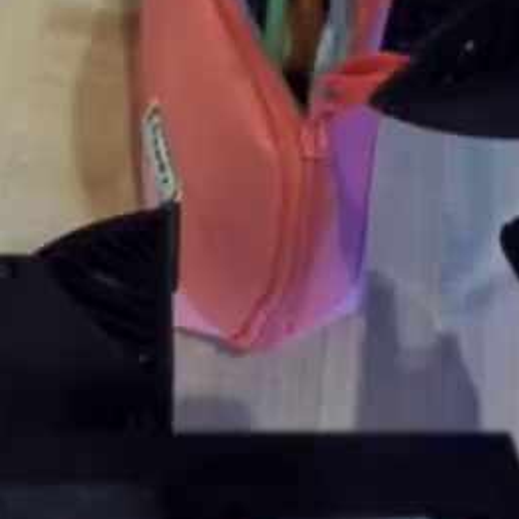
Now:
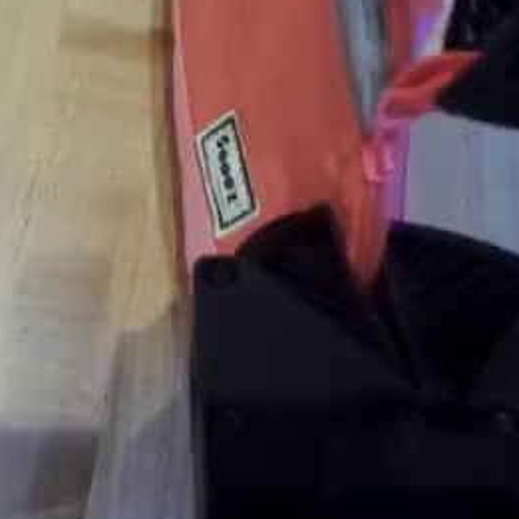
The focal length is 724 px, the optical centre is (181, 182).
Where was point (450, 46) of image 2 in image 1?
[386, 47]
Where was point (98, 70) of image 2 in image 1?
[80, 54]
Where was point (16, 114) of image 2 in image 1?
[0, 94]
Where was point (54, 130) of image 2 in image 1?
[35, 110]
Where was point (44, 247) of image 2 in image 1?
[22, 221]
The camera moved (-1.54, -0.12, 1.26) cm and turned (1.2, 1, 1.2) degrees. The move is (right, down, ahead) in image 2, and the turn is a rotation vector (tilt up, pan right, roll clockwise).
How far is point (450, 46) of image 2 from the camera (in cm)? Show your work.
Same point in image 1: (386, 47)
Lens distortion: small
With the camera's turn undone = (386, 47) rotated by (-1.2, -1, -1.2) degrees = (369, 59)
Disparity in x = 369 − 450 = -81 px
Pixels from centre = 369 − 181 = 188 px
Depth = (focal length × move right − pixels from centre × move ahead) ÷ disparity = (724 × (-1.54) − 188 × 1.26) ÷ (-81) = (-1114.96 − 236.88) ÷ (-81) = -1351.84 ÷ (-81) = 16.7 cm
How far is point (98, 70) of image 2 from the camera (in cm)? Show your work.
Same point in image 1: (80, 54)
Lens distortion: small
With the camera's turn undone = (80, 54) rotated by (-1.2, -1, -1.2) degrees = (65, 72)
Disparity in x = 65 − 98 = -33 px
Pixels from centre = 65 − 181 = -116 px
Depth = (focal length × move right − pixels from centre × move ahead) ÷ disparity = (724 × (-1.54) − (-116) × 1.26) ÷ (-33) = (-1114.96 − (-146.16)) ÷ (-33) = -968.8 ÷ (-33) = 29.4 cm
